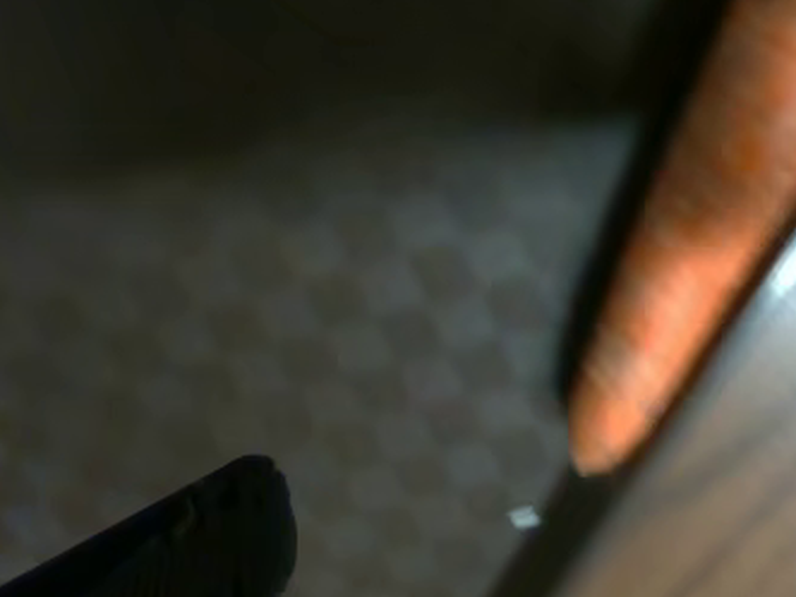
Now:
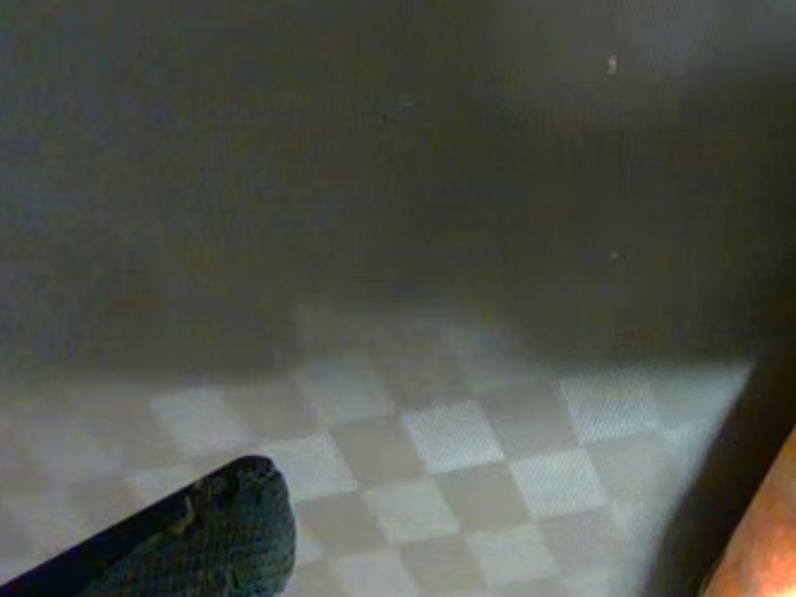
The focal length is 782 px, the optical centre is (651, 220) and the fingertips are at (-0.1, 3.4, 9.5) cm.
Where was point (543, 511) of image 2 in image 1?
[488, 284]
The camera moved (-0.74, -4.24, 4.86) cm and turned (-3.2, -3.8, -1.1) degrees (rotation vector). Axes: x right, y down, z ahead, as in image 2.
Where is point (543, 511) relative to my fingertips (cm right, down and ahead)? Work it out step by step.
Same point in image 1: (488, 284)
Lens distortion: small
Without the rotation = (488, 284) rotated by (3.2, 3.8, 1.1) degrees = (541, 237)
Parallax in y = 237 - 511 = -274 px
Pixels from centre = 237 - 220 = 17 px
Depth = (focal length × move down - pixels from centre × move ahead) / parallax = (782 × (-4.24) - 17 × 4.86) / (-274) = (-3315.68 - 82.62) / (-274) = -3398.3 / (-274) = 12.4 cm
Right of the camera = (x - centre x) × depth / focal length = (543 - 651) × 12.4 / 782 = -1.7 cm
Down from the camera = (y - centre y) × depth / focal length = (511 - 220) × 12.4 / 782 = 4.6 cm
From the fingertips = (right, down, depth) - fingertips = (-1.7, 4.6, 12.4) - (-0.1, 3.4, 9.5) = (-1.6, 1.2, 2.9) cm
Between the fingers? no
